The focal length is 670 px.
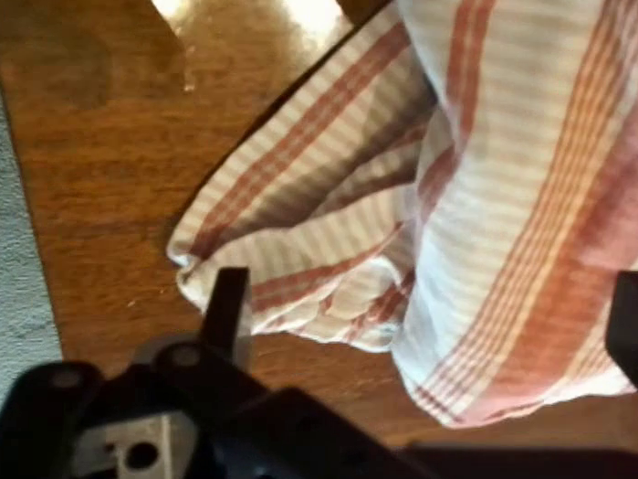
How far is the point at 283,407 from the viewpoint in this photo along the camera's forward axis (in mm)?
95

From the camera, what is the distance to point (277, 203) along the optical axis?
22.9cm

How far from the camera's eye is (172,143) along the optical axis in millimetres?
206

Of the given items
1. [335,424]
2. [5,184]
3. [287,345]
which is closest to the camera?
[335,424]

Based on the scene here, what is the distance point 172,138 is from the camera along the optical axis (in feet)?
0.672

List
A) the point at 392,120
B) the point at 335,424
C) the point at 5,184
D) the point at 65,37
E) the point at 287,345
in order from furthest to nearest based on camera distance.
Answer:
the point at 5,184
the point at 287,345
the point at 392,120
the point at 65,37
the point at 335,424

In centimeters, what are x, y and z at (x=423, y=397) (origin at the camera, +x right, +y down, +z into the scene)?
(4.2, 6.3, 27.1)

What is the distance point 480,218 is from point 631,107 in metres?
0.050

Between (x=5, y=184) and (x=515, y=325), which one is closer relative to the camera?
(x=515, y=325)

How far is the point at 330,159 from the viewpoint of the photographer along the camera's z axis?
0.733 ft

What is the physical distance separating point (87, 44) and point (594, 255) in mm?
164

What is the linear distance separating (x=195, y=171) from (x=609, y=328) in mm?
129

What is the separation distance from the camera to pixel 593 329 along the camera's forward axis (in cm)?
23.2

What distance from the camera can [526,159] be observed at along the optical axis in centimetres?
19.2

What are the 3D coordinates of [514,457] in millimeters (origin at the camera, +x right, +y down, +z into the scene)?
(27, 31, 96)

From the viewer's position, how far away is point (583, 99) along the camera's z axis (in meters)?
0.185

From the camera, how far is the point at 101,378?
0.110m

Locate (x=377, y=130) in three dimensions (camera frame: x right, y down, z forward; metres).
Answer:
(0.019, -0.036, 0.222)

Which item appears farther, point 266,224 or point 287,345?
point 287,345

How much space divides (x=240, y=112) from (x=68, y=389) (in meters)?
0.121

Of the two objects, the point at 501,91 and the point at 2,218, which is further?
the point at 2,218

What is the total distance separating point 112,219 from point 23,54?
6.2 centimetres

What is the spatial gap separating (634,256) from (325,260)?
96 mm
